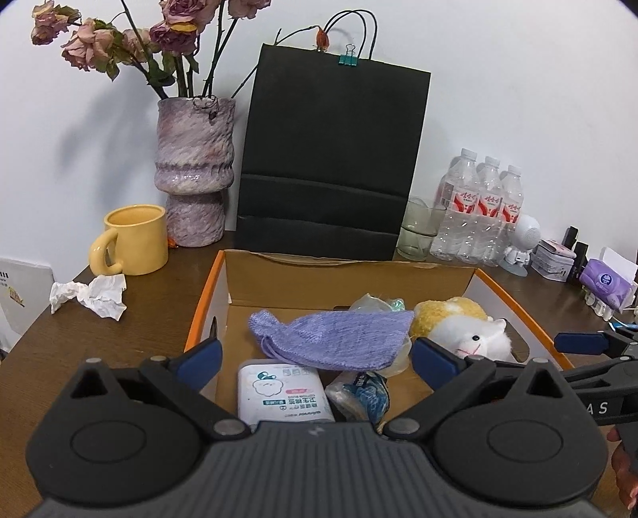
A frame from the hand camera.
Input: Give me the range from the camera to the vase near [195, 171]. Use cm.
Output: 39.7
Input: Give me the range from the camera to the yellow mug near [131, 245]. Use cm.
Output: 34.2
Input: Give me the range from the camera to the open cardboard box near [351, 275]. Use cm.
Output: 34.2
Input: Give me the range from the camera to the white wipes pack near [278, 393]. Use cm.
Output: 19.1
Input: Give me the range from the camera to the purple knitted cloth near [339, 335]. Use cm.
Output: 23.9
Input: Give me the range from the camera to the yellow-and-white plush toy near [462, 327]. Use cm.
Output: 24.4
